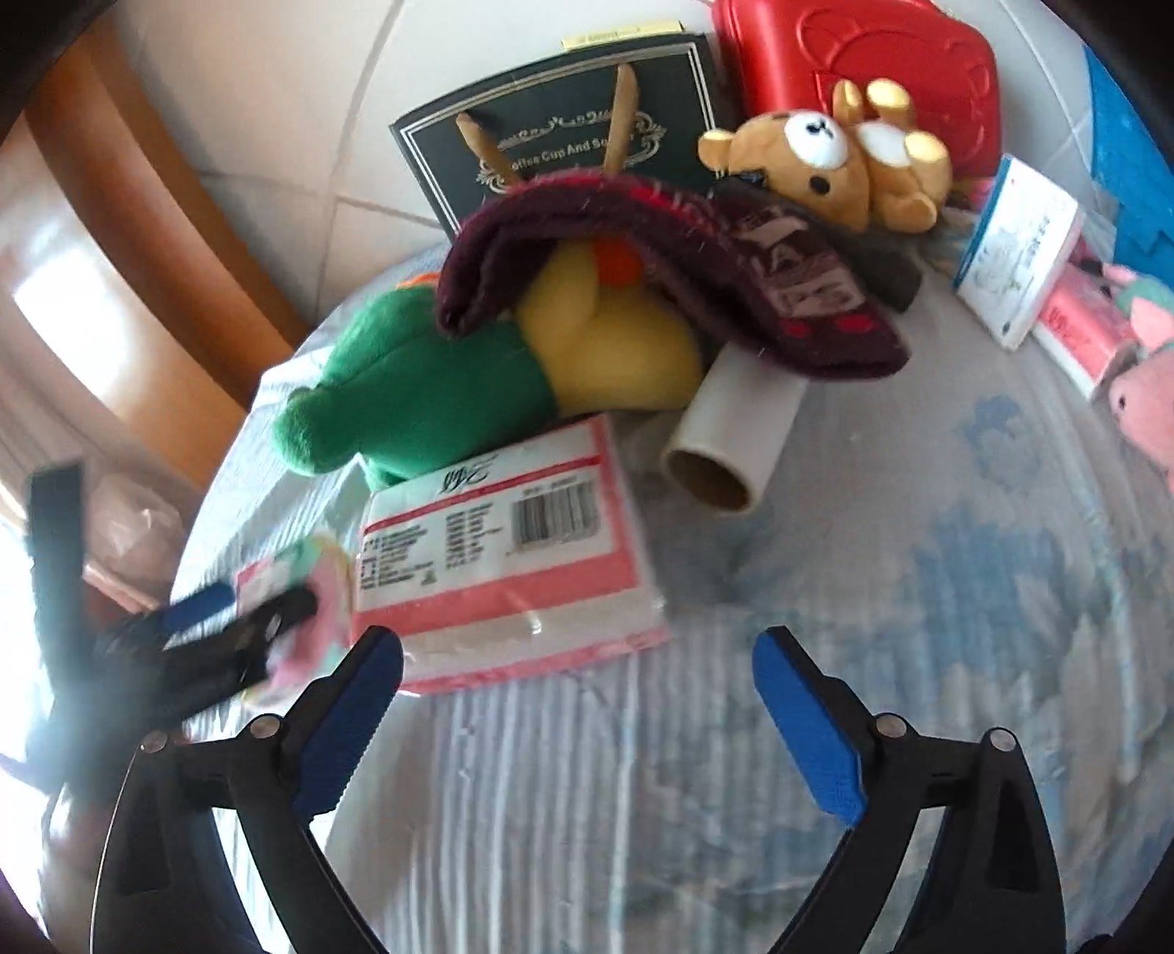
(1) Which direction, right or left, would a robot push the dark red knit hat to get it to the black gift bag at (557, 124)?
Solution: left
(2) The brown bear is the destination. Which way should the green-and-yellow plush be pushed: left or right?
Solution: right
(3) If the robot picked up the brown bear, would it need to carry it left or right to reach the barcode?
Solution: left
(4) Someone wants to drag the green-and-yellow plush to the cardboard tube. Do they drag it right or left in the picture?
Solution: right
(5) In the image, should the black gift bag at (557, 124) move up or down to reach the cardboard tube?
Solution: down
